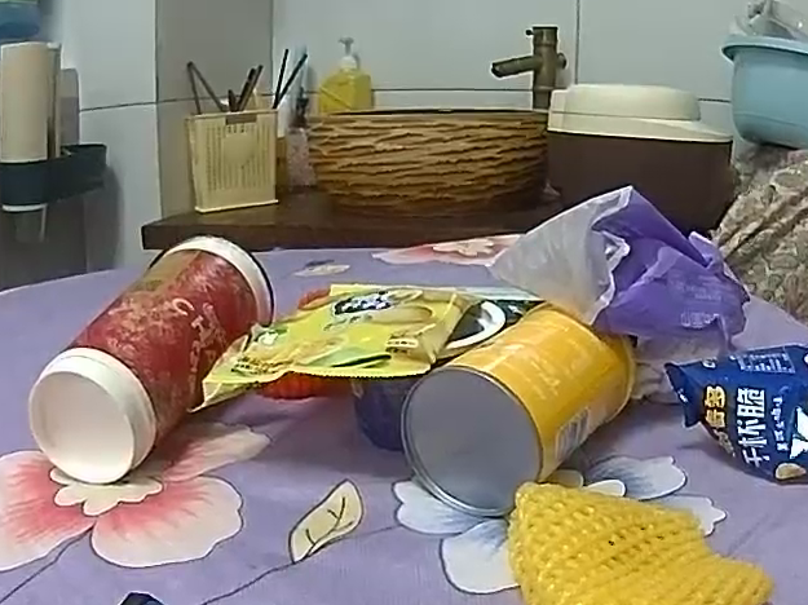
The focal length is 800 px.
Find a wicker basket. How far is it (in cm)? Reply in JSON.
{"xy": [376, 158], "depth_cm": 103.1}
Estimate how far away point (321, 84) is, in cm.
135.2
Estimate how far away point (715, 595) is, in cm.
25.0
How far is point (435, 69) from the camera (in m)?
1.383
